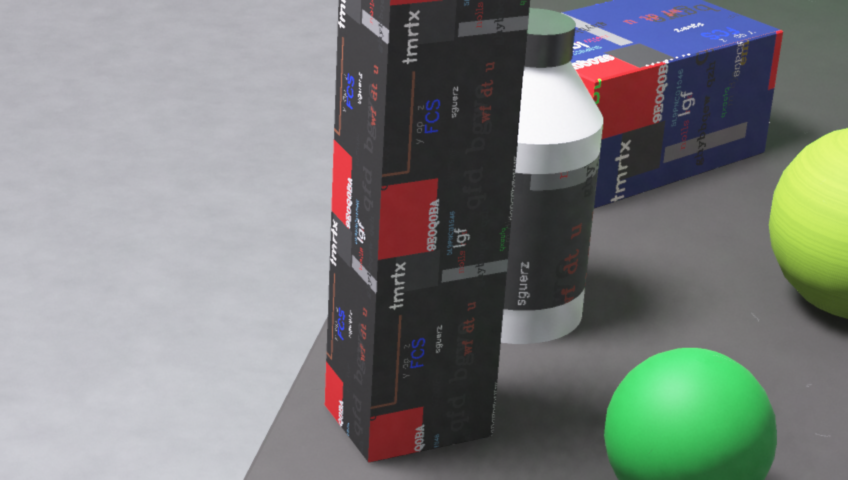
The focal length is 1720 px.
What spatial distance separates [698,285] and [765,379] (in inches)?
3.04

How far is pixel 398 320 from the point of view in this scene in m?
0.574

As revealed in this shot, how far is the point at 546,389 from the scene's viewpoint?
25.47 inches

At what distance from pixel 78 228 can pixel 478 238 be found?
1.842 meters

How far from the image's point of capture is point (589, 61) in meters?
0.780

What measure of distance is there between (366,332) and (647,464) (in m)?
0.104

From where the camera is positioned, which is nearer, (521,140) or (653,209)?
(521,140)

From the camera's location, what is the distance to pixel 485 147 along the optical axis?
0.559 meters

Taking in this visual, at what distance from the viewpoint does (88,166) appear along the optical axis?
2533 millimetres

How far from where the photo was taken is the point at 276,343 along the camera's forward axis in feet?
6.889

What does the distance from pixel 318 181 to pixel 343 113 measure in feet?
6.450

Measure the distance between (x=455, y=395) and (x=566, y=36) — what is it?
14.2 centimetres

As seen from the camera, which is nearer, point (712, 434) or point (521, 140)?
point (712, 434)

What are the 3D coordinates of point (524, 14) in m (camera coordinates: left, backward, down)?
(-0.032, -0.544, -0.071)

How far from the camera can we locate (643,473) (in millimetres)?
553

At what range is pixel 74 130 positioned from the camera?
8.690ft

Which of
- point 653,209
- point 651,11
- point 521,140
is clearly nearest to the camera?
point 521,140

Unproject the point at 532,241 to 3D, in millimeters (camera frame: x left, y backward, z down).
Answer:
(-41, -657, 1)

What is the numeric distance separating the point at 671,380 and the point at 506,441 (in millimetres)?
83

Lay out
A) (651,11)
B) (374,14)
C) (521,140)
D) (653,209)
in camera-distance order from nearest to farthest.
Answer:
(374,14) → (521,140) → (653,209) → (651,11)

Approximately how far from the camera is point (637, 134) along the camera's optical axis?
791 mm

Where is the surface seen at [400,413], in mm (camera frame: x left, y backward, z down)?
(8, -592, 60)
